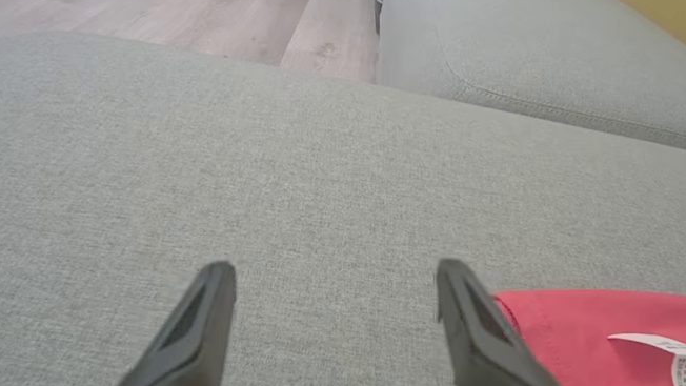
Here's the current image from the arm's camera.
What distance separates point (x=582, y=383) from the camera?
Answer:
approximately 21.2 centimetres
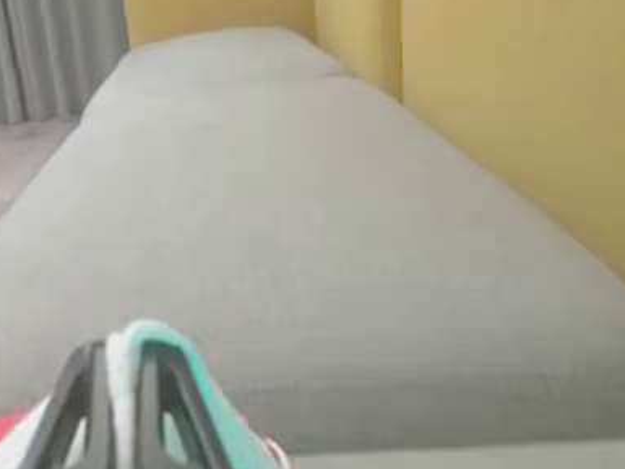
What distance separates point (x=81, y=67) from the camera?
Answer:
approximately 354.0 centimetres
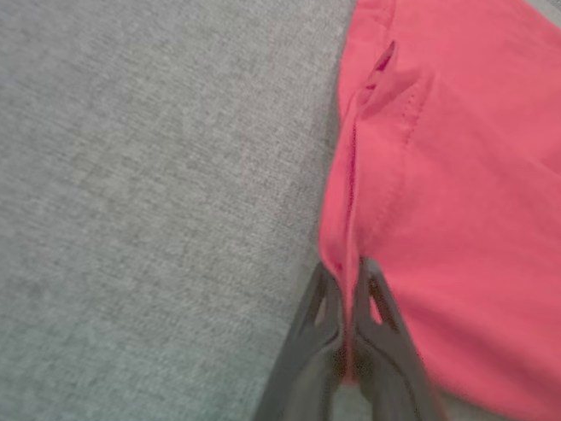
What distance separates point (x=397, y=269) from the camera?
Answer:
approximately 11.5 centimetres
